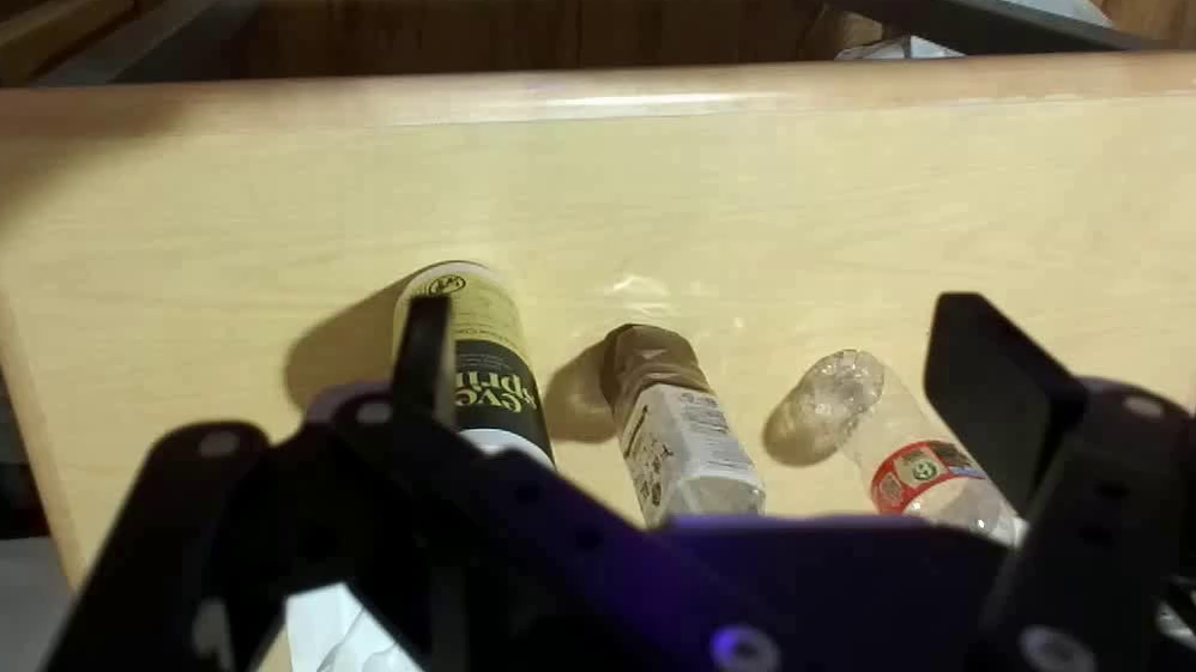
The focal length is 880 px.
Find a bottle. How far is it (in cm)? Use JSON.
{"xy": [689, 464], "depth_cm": 47.9}
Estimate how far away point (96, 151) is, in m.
0.528
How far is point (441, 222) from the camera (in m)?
0.573
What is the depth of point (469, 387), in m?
0.452
